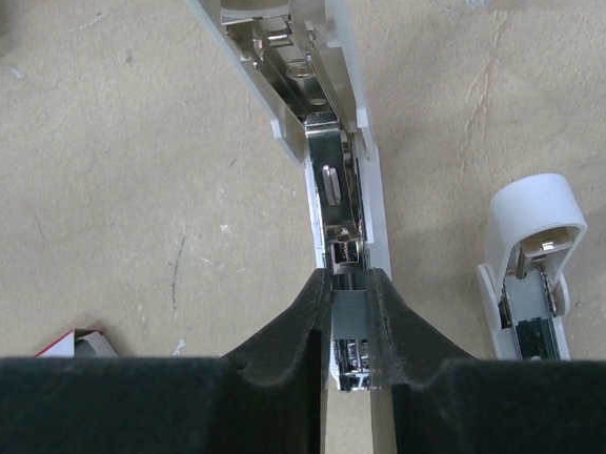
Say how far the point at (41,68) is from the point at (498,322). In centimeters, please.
Approximately 21.7 cm.
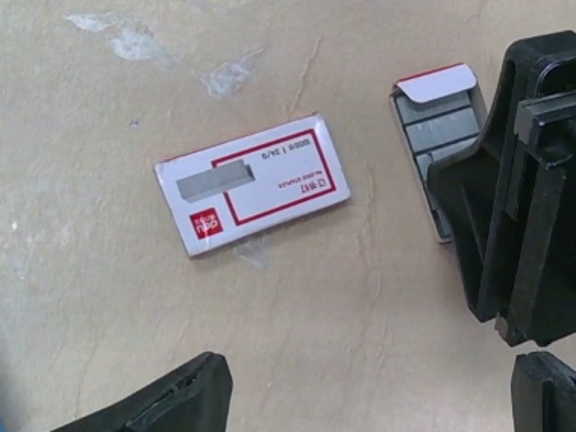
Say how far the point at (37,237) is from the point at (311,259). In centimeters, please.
Approximately 10.4 cm.
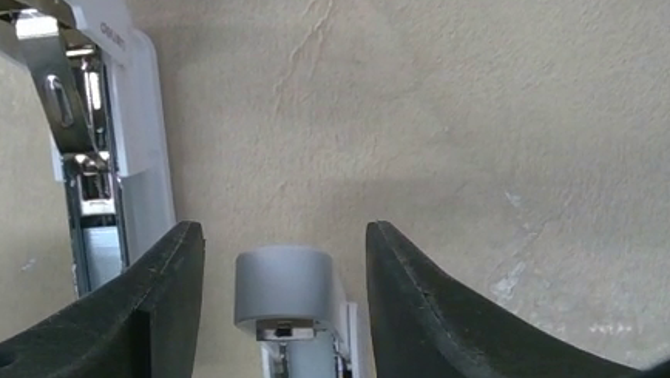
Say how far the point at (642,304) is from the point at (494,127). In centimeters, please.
Approximately 6.9 cm.
